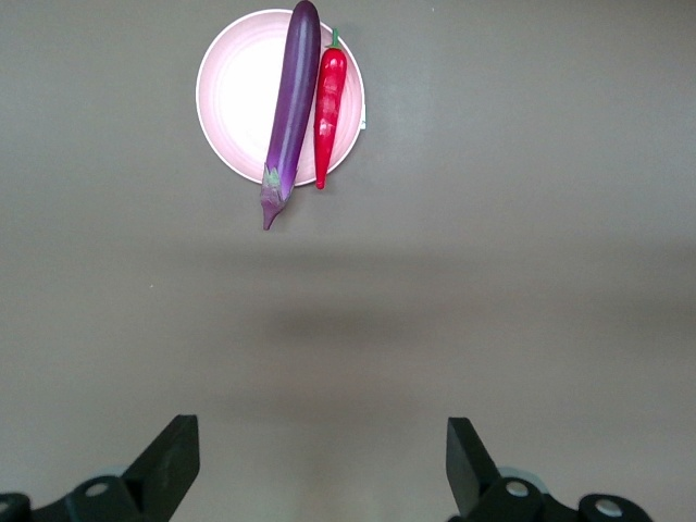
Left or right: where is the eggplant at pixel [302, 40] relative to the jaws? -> left
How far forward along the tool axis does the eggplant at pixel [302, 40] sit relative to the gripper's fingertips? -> approximately 29.8 cm
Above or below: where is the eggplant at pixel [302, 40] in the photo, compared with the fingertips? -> above
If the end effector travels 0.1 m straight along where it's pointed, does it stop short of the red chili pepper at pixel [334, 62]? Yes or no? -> yes
